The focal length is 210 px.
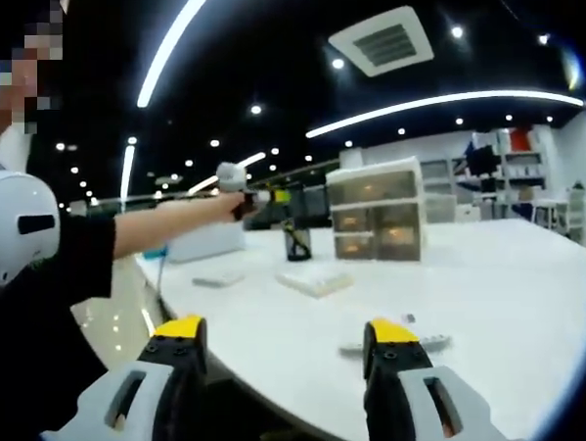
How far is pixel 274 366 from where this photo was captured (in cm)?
16.6

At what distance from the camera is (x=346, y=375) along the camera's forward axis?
0.459 ft

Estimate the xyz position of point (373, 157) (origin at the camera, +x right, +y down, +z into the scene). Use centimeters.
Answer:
(225.1, -177.6, 533.7)

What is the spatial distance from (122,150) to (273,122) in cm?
347.6

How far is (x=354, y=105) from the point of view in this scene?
10.978 ft

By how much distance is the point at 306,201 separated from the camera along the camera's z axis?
19.182 ft

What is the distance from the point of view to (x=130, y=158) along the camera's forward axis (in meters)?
3.348

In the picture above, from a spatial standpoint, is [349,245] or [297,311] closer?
[297,311]

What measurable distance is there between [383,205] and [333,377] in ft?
1.234

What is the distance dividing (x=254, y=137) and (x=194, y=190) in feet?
7.596

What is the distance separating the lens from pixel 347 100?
10.482 feet

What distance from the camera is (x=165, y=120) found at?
2.881m

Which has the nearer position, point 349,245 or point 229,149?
point 349,245

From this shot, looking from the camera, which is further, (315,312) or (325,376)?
(315,312)

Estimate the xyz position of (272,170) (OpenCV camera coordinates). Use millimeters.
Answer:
(-590, -1456, 5859)

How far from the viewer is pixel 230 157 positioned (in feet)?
16.921

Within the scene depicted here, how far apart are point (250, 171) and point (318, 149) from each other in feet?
6.736
